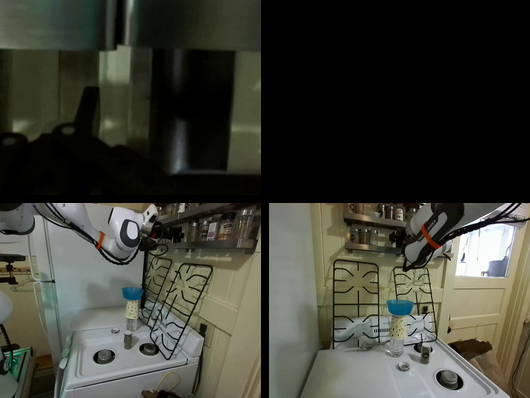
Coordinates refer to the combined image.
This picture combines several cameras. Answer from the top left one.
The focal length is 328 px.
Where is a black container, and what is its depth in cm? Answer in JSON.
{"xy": [192, 115], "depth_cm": 15.1}
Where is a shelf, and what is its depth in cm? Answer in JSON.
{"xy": [238, 18], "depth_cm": 12.7}
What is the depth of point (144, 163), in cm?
9.1
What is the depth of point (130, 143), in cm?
22.3
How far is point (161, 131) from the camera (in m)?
0.16
